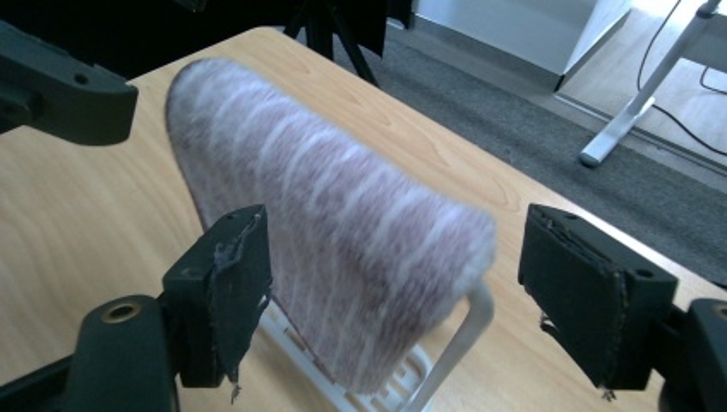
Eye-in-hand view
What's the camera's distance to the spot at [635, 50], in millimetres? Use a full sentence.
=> The spot at [635, 50] has a depth from the camera of 1699 mm.
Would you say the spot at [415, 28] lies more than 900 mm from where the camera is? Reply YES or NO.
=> YES.
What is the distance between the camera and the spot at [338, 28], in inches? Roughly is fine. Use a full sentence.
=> The camera is separated from the spot at [338, 28] by 53 in.
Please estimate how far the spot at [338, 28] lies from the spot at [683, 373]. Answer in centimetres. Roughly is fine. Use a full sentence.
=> The direct distance between the spot at [338, 28] and the spot at [683, 373] works out to 145 cm.
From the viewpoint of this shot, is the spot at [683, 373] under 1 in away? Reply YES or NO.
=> NO.
